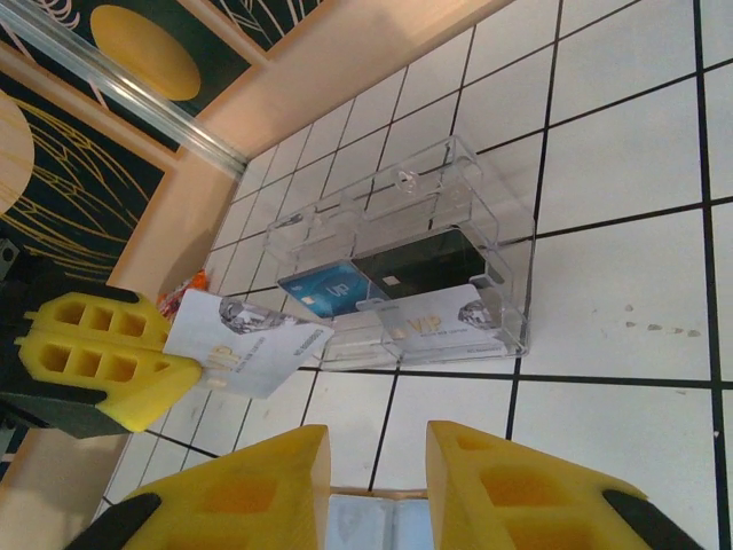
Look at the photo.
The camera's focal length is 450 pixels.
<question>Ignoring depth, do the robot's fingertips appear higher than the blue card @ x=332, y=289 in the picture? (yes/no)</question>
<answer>no</answer>
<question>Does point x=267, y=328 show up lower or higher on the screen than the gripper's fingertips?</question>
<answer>higher</answer>
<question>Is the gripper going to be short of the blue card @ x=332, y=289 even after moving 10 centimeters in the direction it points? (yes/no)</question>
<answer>yes</answer>
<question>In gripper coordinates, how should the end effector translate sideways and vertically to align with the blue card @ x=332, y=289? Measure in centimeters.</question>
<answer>left by 2.9 centimeters, down by 9.4 centimeters</answer>
